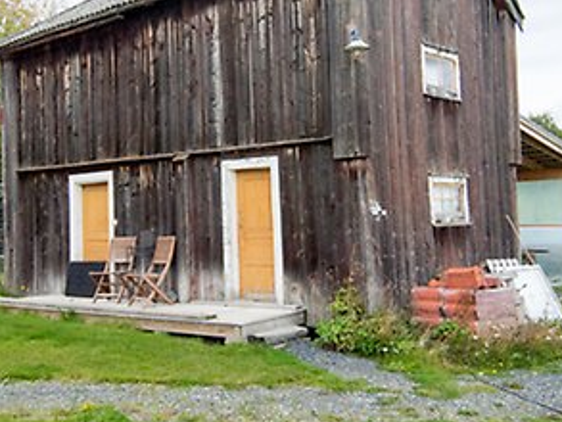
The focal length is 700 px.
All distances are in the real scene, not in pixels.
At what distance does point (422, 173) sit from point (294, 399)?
18.1ft

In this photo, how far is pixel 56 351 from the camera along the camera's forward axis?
8347 mm

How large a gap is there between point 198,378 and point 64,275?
7048 mm

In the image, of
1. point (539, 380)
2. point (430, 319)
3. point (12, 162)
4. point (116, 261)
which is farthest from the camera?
point (12, 162)

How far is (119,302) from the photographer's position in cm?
1147

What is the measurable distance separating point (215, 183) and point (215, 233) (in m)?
0.80

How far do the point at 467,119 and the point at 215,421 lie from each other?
8221 mm

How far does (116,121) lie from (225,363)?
626cm

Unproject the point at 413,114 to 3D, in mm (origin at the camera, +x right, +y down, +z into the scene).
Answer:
(2024, -1490, 10893)

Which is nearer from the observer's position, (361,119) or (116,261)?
(361,119)

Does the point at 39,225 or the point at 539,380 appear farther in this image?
the point at 39,225

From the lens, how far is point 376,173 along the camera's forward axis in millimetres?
9979

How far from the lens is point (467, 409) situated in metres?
6.08

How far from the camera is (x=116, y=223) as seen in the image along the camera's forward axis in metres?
12.5

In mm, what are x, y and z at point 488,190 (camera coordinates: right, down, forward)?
(3685, -362, 12714)

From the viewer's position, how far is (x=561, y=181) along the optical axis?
666 inches

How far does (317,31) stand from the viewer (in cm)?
1021

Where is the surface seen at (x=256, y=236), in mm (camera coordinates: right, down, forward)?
(-397, 403, 11010)

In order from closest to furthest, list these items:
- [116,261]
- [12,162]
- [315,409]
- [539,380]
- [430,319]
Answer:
1. [315,409]
2. [539,380]
3. [430,319]
4. [116,261]
5. [12,162]

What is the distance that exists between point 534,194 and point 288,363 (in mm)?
11319

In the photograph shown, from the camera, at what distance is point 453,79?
12058mm

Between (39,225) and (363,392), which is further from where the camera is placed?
(39,225)

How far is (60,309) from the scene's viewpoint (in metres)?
11.2
